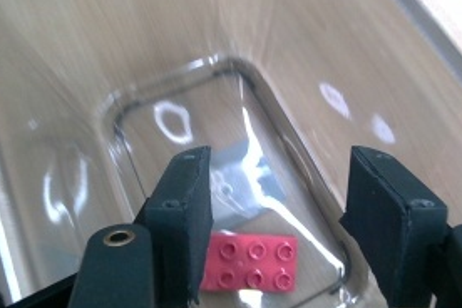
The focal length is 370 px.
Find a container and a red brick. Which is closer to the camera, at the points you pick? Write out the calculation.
Container: pixel (62, 104), depth ≈ 25.4 cm
Red brick: pixel (248, 261), depth ≈ 20.8 cm
Depths: 20.8 < 25.4
Closer to the camera: red brick
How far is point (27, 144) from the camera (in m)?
0.242
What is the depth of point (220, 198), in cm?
23.7
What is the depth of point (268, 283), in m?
0.205
